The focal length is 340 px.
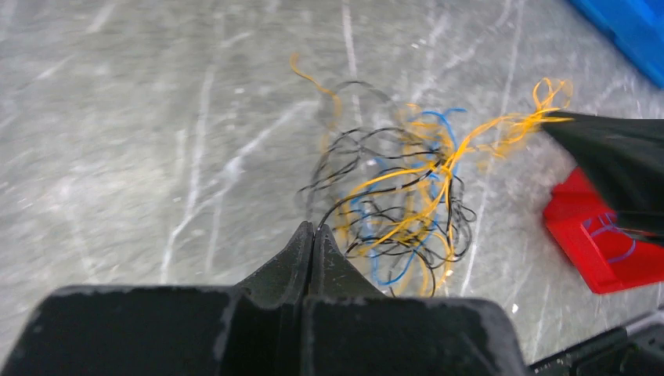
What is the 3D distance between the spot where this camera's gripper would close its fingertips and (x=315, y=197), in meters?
0.14

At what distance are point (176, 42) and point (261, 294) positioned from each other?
238 millimetres

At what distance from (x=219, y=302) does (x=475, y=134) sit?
364 mm

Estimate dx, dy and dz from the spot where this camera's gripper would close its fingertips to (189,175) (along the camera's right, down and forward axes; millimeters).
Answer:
(-100, -29, 103)

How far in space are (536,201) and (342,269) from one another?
378mm

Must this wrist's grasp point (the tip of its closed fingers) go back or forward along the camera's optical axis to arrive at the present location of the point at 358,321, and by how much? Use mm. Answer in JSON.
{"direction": "back", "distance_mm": 117}

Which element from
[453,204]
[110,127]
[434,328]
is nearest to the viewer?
[434,328]

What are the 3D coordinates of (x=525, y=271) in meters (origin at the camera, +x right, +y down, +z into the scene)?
(0.222, 0.093, 0.383)

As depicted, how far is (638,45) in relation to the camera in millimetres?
403

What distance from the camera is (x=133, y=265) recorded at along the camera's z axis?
9.45 inches

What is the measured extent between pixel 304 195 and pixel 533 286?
0.30 meters

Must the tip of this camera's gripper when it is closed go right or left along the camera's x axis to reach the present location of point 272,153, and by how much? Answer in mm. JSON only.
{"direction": "left", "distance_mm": 42}

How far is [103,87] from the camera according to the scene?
231 mm

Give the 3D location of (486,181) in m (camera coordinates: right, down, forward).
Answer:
(0.166, -0.009, 0.359)

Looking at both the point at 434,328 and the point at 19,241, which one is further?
the point at 19,241

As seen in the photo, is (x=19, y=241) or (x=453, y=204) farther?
(x=453, y=204)

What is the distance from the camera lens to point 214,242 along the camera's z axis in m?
0.26

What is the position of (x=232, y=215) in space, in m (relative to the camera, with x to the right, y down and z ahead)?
(-0.077, 0.020, 0.265)

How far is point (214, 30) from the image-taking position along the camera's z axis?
256 mm

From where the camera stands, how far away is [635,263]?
37.7 centimetres

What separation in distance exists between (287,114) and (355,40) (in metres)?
0.09

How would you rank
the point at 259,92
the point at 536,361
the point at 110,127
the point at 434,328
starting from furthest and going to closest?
the point at 536,361
the point at 259,92
the point at 110,127
the point at 434,328

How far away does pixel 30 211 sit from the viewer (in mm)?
217

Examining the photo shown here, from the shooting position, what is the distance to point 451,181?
1.113ft

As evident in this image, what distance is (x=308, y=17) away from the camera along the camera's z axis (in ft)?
0.93

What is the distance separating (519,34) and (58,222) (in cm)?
46.2

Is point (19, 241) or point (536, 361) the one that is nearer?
point (19, 241)
